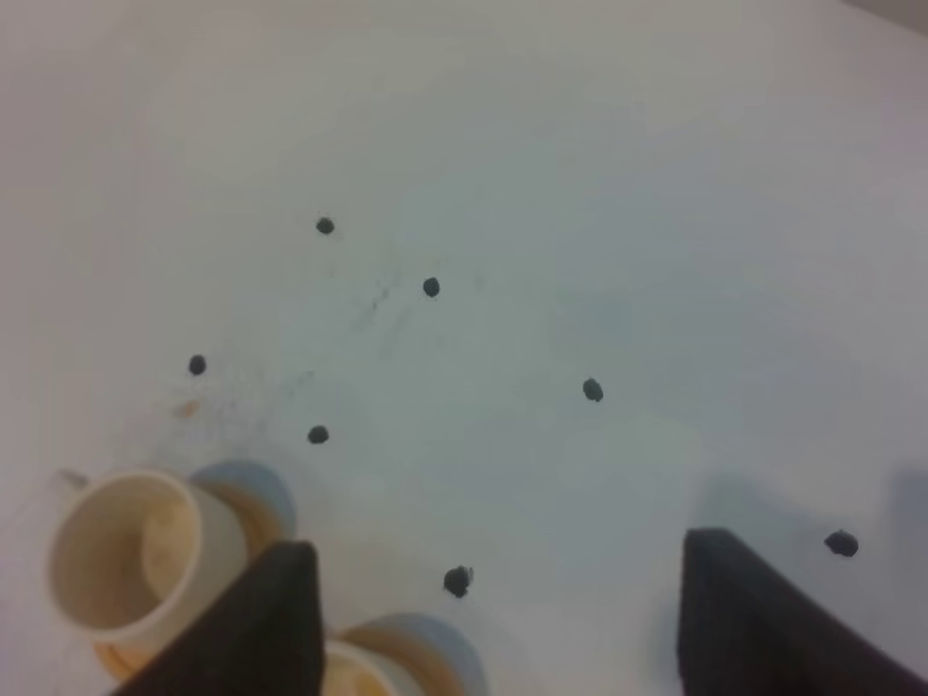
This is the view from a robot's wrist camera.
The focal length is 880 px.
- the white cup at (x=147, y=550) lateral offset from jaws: left by 4 inches
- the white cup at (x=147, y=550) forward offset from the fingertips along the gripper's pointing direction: 7 inches
